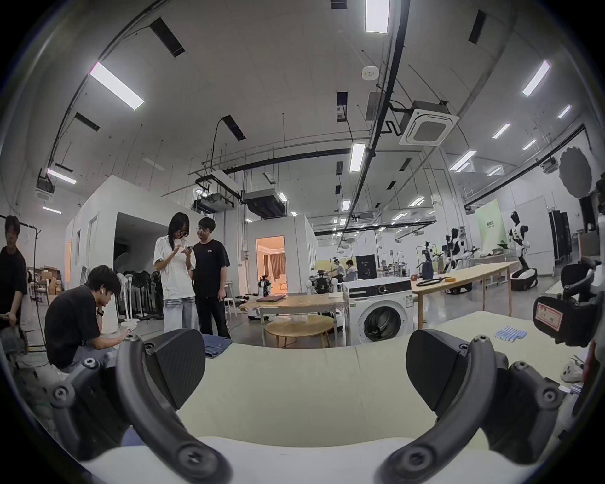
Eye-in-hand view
1. Distance of the point at (x=394, y=297) from the lens, in m? Use a full sentence.
The distance between the lens and the point at (x=394, y=297) is 1.37 meters.
2. I'd like to know how much farther the point at (x=165, y=211) is than the point at (x=439, y=134) from where the camera is. [m] Use a full sentence.
The distance from the camera to the point at (x=165, y=211) exceeds that to the point at (x=439, y=134) by 1.50 meters.
3. Guess how far the point at (x=147, y=240) is from the lens. [m] Use a full sentence.
The range from the camera to the point at (x=147, y=240) is 4.21 meters.
4. Distance of the point at (x=359, y=102) from the lens, in m? Use a full sentence.
The point at (x=359, y=102) lies at roughly 3.92 meters from the camera.
5. Depth to the point at (x=202, y=322), please. [m] Use a full sentence.
The z-distance from the camera to the point at (x=202, y=322) is 1.84 meters.
6. From this vantage point, how far off is the point at (x=292, y=300), in m? Use a full sentence.
Looking through the camera, the point at (x=292, y=300) is about 1.80 meters away.
